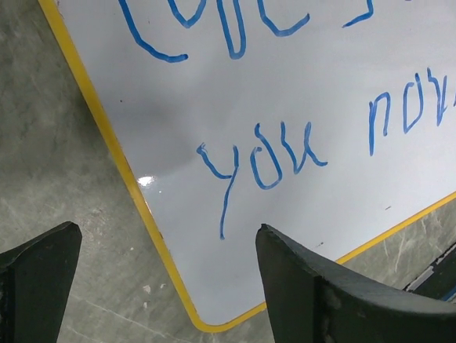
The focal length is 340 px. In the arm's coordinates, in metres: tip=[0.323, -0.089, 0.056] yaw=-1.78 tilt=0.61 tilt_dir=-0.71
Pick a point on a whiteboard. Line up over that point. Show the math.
Whiteboard: at (345, 94)
Spot straight below the gripper: (142, 193)
Error right in the image: about 0.129 m
Error up in the image: about 0.052 m
Image right, in the arm's axes = (cos(yaw), sin(yaw)) = (cos(-1.78), sin(-1.78)) = (-0.208, -0.978)
Image up, in the arm's axes = (-sin(yaw), cos(yaw)) = (0.978, -0.208)
Move = error right * image right + error up * image up = 0.129 * (-0.208, -0.978) + 0.052 * (0.978, -0.208) = (0.024, -0.137) m
Target = tip + move = (0.323, -0.089) + (0.024, -0.137) = (0.347, -0.226) m
Length of the move = sqrt(0.024^2 + (-0.137)^2) = 0.139 m
Lined up before the move (within 0.02 m)? 0.139 >= 0.02, so no
